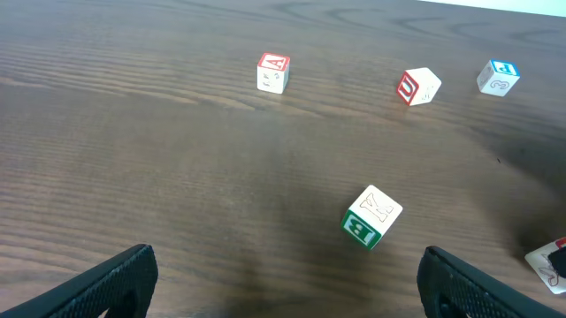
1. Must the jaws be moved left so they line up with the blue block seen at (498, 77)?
No.
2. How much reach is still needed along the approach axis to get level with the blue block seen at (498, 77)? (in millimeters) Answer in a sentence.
Depth-wise, along the approach, the blue block seen at (498, 77) lies in front of the fingers by 280 millimeters.
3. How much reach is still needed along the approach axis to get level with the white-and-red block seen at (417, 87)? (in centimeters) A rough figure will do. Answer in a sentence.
The gripper's remaining advance to be level with the white-and-red block seen at (417, 87) is 24 centimeters.
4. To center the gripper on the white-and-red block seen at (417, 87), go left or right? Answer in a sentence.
With respect to the fingers, the white-and-red block seen at (417, 87) is located on the right.
